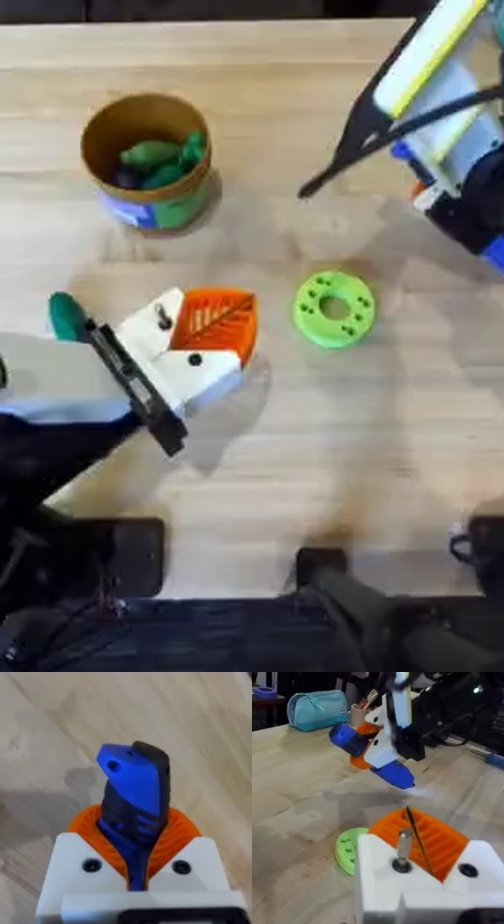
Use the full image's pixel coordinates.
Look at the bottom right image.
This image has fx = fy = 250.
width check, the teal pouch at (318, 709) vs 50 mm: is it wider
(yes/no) yes
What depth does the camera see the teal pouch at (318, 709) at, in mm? 798 mm
